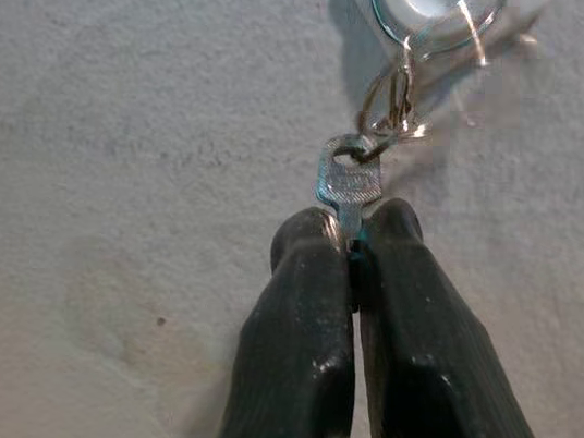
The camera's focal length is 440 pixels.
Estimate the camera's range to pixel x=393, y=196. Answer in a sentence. Pixel x=393, y=196 sits about 12.8 centimeters away.
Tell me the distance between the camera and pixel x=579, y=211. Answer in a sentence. That's 11.3 centimeters.
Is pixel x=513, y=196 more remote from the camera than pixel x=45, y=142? no
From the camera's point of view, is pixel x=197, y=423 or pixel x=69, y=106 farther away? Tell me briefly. Looks like pixel x=197, y=423.
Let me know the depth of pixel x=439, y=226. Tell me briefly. 12.6 centimeters from the camera.
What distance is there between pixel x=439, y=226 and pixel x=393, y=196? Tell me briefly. Roughly 1.6 centimeters in a straight line.
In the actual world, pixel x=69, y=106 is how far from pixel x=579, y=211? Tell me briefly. Straight line: 16.8 centimeters.
